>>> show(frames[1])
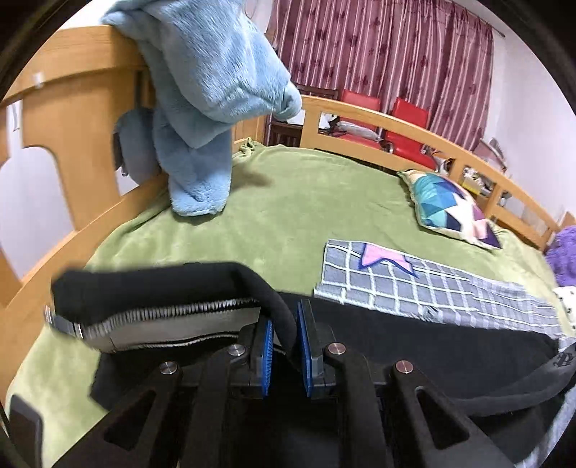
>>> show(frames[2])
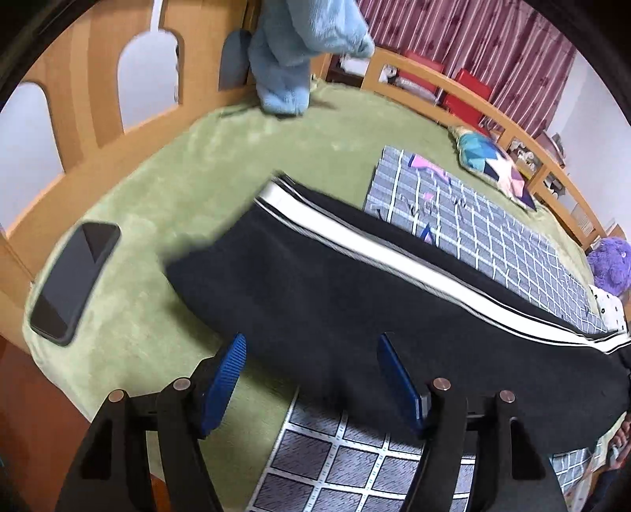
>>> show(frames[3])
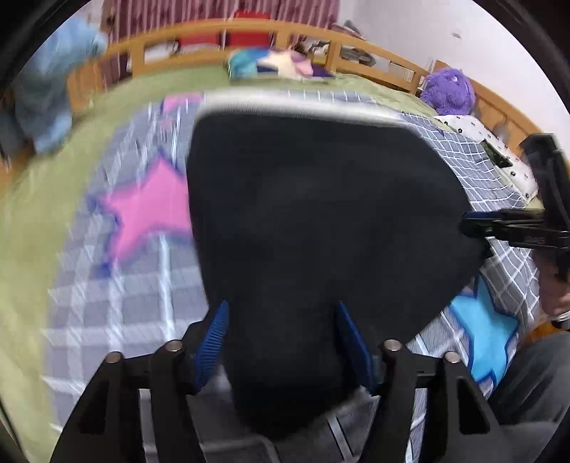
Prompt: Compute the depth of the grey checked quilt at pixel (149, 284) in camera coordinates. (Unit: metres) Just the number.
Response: 0.139

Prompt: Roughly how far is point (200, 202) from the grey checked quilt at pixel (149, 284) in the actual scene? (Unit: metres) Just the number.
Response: 0.075

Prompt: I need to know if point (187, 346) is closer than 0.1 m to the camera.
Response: Yep.

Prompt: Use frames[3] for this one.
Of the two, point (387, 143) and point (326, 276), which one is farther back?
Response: point (387, 143)

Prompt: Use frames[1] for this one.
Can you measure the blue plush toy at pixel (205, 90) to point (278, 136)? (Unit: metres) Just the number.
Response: 1.466

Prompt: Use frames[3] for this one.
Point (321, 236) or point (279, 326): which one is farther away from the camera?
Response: point (321, 236)

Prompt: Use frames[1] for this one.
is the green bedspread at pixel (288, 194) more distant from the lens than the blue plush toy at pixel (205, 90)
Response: Yep.

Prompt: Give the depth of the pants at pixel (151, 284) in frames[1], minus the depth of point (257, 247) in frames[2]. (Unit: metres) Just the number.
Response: -0.087

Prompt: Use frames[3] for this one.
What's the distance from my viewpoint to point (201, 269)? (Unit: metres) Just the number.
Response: 0.151

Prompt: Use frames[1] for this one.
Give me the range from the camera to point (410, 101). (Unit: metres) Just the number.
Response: 1.478

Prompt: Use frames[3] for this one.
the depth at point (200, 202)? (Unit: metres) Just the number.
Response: 0.164

